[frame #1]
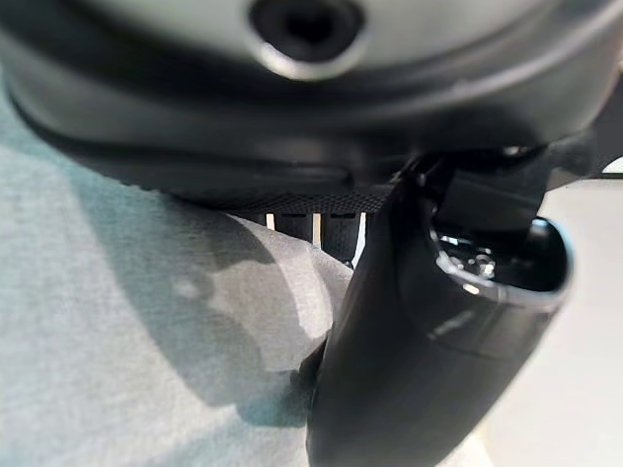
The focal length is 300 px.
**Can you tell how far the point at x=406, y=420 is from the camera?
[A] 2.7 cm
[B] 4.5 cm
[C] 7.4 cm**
[C]

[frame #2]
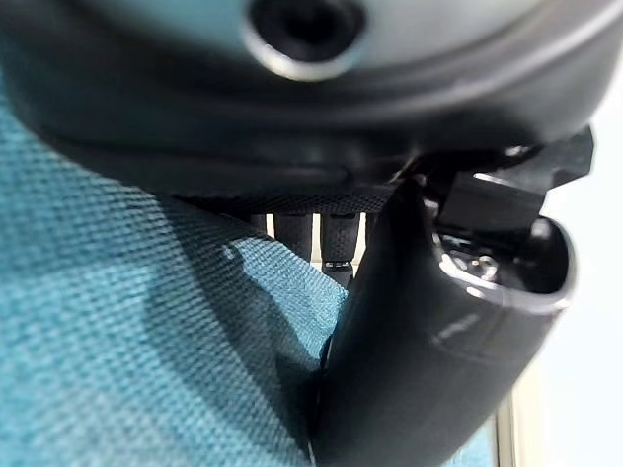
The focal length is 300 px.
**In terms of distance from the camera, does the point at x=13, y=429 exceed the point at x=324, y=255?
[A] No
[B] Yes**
[A]

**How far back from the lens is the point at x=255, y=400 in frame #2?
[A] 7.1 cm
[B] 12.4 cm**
[A]

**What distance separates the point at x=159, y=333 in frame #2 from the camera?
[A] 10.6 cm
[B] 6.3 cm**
[B]

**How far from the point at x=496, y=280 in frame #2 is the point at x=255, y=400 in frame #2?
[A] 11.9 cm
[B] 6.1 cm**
[B]

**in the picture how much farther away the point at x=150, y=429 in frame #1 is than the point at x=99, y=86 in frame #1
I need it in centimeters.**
2.0 cm

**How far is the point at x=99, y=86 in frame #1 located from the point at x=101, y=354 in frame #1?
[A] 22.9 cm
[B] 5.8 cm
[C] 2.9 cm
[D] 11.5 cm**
[B]

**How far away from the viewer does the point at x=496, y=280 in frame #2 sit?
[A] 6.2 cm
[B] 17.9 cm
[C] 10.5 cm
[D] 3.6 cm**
[A]

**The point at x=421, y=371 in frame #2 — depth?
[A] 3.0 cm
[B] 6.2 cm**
[B]

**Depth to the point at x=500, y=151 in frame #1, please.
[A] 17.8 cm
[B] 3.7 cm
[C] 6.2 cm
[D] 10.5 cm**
[C]

